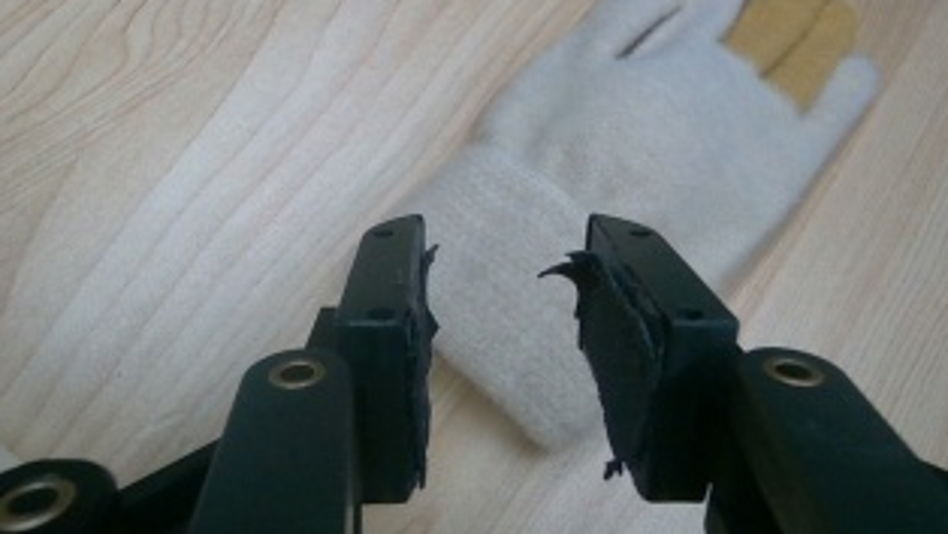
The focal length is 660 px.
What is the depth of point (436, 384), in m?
0.171
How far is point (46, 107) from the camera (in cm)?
18.4
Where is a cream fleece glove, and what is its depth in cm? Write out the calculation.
Position in the image: (641, 131)
Edges: (513, 79), (729, 276)
Size in the image = √((729 − 513)² + (276 − 79)²) = 292 px
True size ≈ 9.0 cm
Depth = focal length × true size / size in the image = 660 × 9.0 / 292 = 20.3 cm
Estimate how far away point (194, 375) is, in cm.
16.3
